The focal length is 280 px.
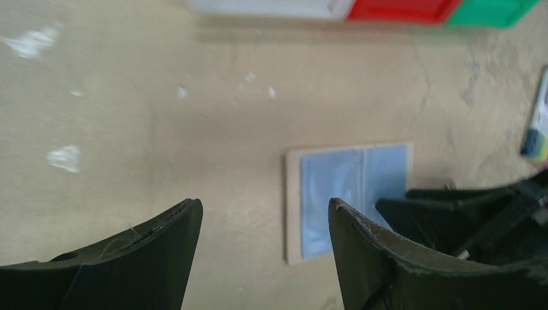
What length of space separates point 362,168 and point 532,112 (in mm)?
336

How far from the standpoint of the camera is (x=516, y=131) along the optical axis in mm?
401

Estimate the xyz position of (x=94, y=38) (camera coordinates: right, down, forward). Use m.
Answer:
(-0.116, -0.075, 0.174)

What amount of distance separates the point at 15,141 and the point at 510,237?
32.6 centimetres

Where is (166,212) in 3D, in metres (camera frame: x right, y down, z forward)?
(-0.047, 0.023, 0.116)

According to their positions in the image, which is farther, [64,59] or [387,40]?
[387,40]

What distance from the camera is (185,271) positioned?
12.2 cm

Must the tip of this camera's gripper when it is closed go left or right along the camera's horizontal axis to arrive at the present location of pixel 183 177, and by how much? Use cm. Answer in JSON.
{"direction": "left", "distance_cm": 6.3}

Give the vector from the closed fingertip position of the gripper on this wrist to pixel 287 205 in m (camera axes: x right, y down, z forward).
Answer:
(0.016, 0.018, 0.099)

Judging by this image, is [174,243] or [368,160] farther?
[368,160]

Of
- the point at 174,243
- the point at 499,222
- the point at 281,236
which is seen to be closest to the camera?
the point at 174,243

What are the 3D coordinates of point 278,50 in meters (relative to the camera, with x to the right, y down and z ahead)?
(0.001, -0.088, 0.228)

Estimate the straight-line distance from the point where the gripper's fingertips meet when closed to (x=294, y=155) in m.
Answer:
0.103

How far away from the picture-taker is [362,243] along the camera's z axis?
0.297 feet

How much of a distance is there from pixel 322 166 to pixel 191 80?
136 millimetres

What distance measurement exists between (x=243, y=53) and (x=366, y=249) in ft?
0.585

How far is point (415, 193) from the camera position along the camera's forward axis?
0.298 metres

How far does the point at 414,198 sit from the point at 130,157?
275 mm

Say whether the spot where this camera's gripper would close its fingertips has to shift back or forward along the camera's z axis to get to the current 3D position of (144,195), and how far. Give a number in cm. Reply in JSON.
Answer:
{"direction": "forward", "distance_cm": 4.8}

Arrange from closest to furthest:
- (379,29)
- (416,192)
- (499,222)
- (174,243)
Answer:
1. (174,243)
2. (499,222)
3. (379,29)
4. (416,192)

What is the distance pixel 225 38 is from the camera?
20.9cm

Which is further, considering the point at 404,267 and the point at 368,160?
the point at 368,160

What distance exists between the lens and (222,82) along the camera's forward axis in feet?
0.694

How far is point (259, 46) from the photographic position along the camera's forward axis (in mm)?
221

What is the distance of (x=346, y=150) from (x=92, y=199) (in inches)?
8.33

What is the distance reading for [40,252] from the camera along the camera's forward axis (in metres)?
0.173

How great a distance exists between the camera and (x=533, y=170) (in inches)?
17.10
